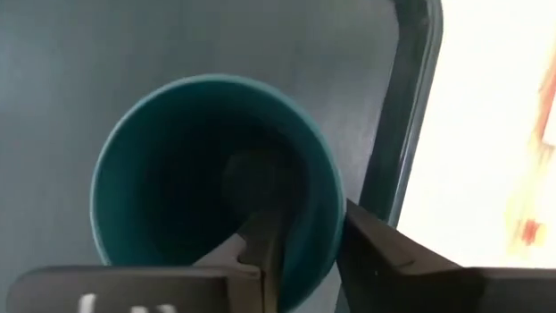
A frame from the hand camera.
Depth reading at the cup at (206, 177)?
17.5 cm

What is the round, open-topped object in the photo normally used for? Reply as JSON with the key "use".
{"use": "holding drinks"}

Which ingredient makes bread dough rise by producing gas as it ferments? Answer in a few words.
Yeast

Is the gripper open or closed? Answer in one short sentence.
The gripper is open, with a gap between its fingers.

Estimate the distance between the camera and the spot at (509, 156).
22.9 cm

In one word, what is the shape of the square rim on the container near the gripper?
Round

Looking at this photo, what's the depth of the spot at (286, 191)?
18.9 cm

